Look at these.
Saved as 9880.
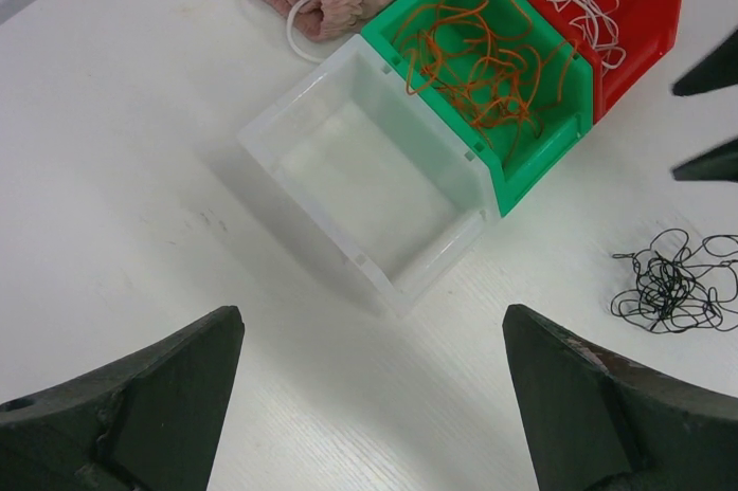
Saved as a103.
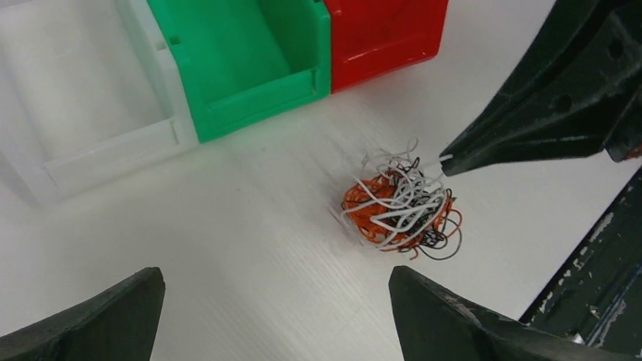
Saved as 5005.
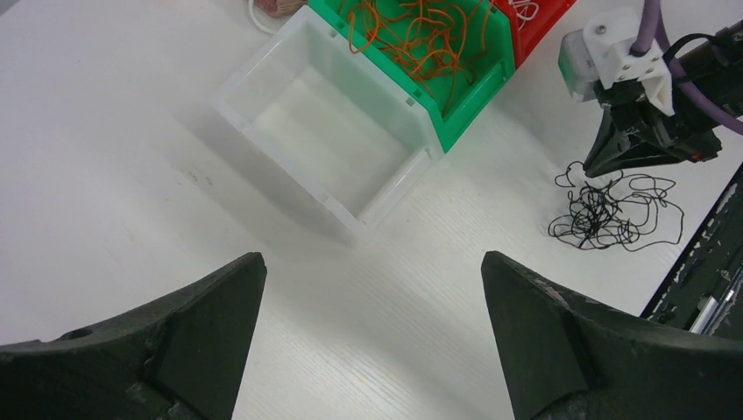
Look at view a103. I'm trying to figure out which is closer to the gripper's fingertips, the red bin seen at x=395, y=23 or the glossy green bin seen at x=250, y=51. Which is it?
glossy green bin
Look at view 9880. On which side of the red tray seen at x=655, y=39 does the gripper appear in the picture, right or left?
left
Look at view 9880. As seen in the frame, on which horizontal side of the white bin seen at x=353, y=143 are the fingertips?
right
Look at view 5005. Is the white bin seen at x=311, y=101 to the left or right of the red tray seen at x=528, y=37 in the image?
left
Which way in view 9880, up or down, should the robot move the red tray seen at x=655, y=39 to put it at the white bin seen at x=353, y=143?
down
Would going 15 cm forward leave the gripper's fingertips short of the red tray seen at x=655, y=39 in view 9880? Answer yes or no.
yes
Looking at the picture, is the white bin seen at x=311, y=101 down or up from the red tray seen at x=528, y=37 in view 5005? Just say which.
down
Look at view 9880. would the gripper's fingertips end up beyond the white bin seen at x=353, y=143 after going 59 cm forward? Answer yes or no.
yes
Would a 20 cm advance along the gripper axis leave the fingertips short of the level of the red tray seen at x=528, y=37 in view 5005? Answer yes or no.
yes
